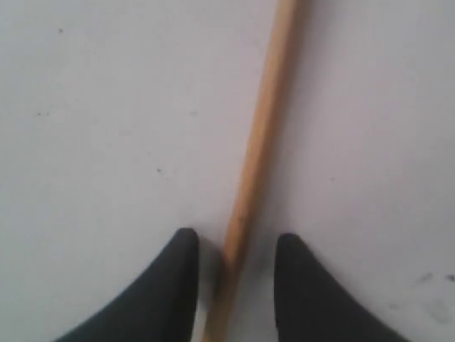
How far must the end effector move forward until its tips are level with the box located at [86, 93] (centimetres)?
The camera can't see the box from here.

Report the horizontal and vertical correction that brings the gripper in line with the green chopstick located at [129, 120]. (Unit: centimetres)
I don't see a green chopstick.

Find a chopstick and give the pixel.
[261, 140]

